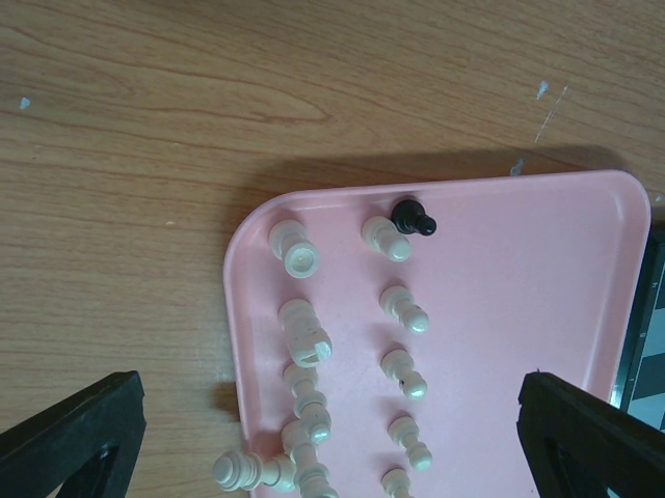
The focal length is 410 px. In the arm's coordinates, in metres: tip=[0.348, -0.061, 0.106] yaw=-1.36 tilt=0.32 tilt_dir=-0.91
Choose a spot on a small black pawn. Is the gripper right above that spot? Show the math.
Small black pawn: pixel (409, 217)
Spot straight below the gripper: (272, 271)
Gap right in the picture ~ 0.059 m
Gap up in the picture ~ 0.023 m
Picture right, in the arm's axes = (cos(yaw), sin(yaw)) = (cos(-1.36), sin(-1.36)) = (0.209, -0.978)
Picture up, in the arm's axes = (-sin(yaw), cos(yaw)) = (0.978, 0.209)
Move = gap right * picture right + gap up * picture up = 0.059 * (0.209, -0.978) + 0.023 * (0.978, 0.209) = (0.035, -0.053) m
New position = tip + move = (0.348, -0.061) + (0.035, -0.053) = (0.383, -0.114) m
Distance to move = sqrt(0.035**2 + (-0.053)**2) = 0.064 m
Lined up (within 0.02 m)? 0.064 >= 0.02, so no
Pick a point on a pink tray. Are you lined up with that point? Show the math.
Pink tray: pixel (523, 279)
Spot straight below the gripper: (272, 271)
Gap right in the picture ~ 0.133 m
Gap up in the picture ~ -0.017 m
Picture right, in the arm's axes = (cos(yaw), sin(yaw)) = (cos(-1.36), sin(-1.36)) = (0.209, -0.978)
Picture up, in the arm's axes = (-sin(yaw), cos(yaw)) = (0.978, 0.209)
Move = gap right * picture right + gap up * picture up = 0.133 * (0.209, -0.978) + (-0.017) * (0.978, 0.209) = (0.011, -0.134) m
New position = tip + move = (0.348, -0.061) + (0.011, -0.134) = (0.359, -0.195) m
Distance to move = sqrt(0.011**2 + (-0.134)**2) = 0.134 m
Lined up (within 0.02 m)? 0.134 >= 0.02, so no
